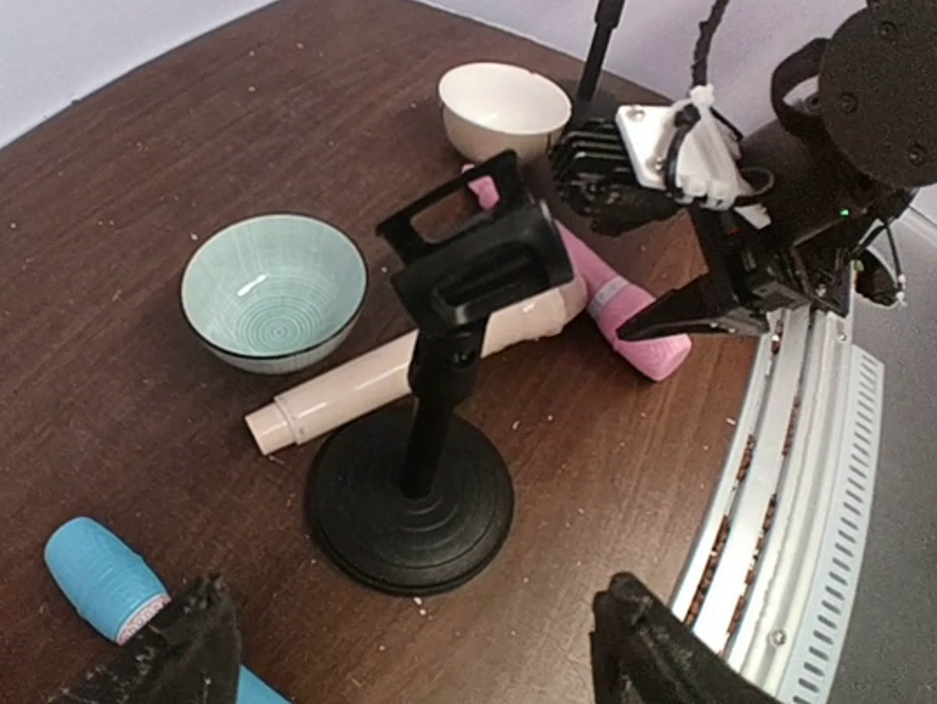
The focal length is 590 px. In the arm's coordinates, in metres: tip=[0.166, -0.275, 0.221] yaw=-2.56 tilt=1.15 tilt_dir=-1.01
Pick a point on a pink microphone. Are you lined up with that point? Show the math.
Pink microphone: pixel (616, 297)
Where the gripper would land, going straight down: (385, 688)
Offset right in the picture: about 0.145 m
Offset up in the picture: about 0.233 m
Picture right, in the arm's axes = (cos(yaw), sin(yaw)) = (cos(-2.56), sin(-2.56)) = (-0.836, -0.549)
Picture up, in the arm's axes = (-sin(yaw), cos(yaw)) = (0.549, -0.836)
Move = offset right * picture right + offset up * picture up = 0.145 * (-0.836, -0.549) + 0.233 * (0.549, -0.836) = (0.007, -0.274) m
New position = tip + move = (0.166, -0.275) + (0.007, -0.274) = (0.173, -0.549) m
Length of the move = sqrt(0.007^2 + (-0.274)^2) = 0.274 m
Lined up (within 0.02 m)? 0.274 >= 0.02, so no
